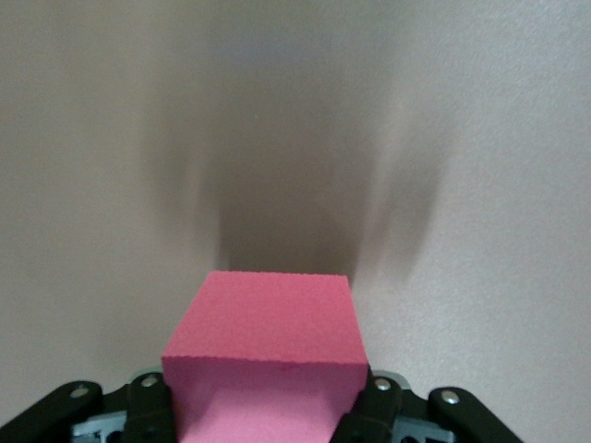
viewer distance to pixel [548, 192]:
6.0 inches
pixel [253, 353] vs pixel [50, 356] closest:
pixel [253, 353]
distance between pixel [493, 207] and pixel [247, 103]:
4.8 inches
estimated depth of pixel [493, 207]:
6.2 inches
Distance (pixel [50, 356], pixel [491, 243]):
10.7 inches
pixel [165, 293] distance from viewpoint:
8.0 inches
